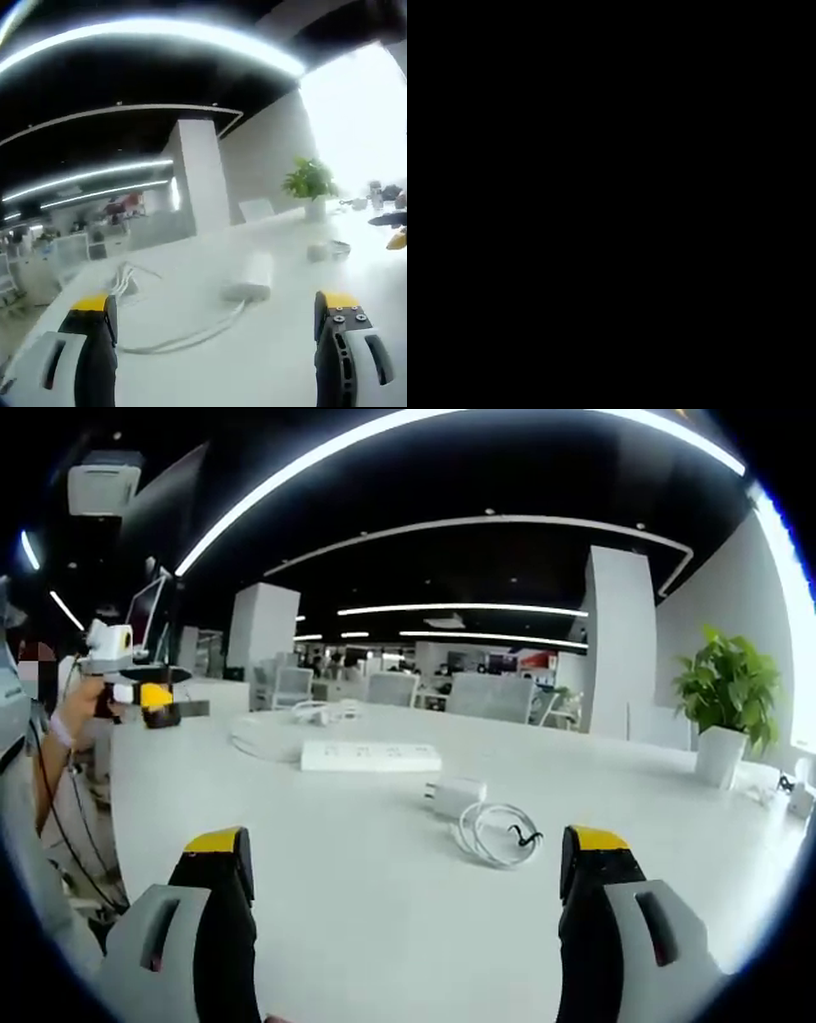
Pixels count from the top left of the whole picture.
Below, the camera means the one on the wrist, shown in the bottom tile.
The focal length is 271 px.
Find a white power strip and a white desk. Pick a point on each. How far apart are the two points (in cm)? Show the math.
White power strip: pixel (371, 756), depth ≈ 36.6 cm
White desk: pixel (382, 921), depth ≈ 12.2 cm
Difference across the image ≈ 7.1 cm
Depth difference = 36.6 - 12.2 = 24.4 cm
Straight-line distance = sqrt(difference across the image^2 + depth difference^2) = sqrt(7.1^2 + 24.4^2) = 25.4 cm
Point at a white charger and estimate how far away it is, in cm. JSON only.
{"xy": [457, 794], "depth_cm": 25.0}
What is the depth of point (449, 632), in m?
4.477
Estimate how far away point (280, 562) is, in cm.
350.1
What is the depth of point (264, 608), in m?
3.960
